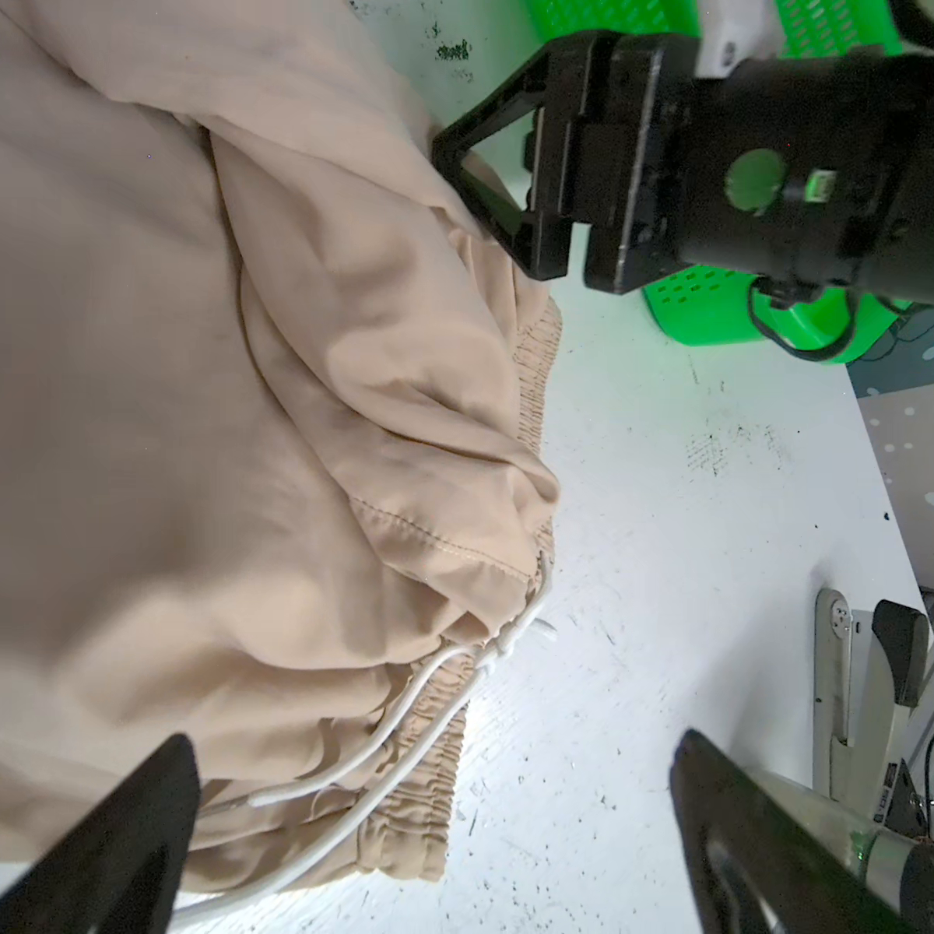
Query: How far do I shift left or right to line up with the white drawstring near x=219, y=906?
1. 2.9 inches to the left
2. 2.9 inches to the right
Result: 1
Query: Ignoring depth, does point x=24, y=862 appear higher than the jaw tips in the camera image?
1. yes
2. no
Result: 2
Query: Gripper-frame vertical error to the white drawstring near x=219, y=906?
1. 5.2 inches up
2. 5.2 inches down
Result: 2
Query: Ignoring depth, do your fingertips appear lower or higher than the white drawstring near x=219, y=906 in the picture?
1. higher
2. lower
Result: 1
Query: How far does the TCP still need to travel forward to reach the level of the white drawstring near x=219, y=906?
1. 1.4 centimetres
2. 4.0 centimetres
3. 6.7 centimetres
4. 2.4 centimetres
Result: 2
